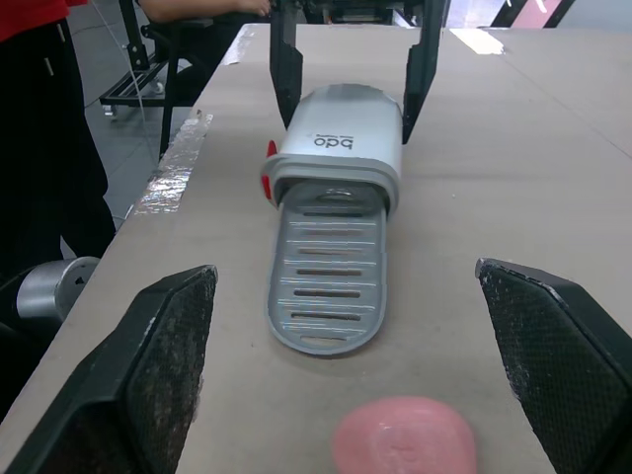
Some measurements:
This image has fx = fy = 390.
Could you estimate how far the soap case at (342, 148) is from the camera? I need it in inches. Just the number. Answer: 7.8
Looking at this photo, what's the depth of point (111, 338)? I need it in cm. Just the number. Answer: 6.4
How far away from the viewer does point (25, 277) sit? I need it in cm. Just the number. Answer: 32.4
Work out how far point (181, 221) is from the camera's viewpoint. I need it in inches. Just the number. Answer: 10.3
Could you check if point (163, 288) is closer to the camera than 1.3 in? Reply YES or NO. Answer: NO
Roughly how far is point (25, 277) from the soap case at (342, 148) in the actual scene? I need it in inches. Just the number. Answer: 11.8
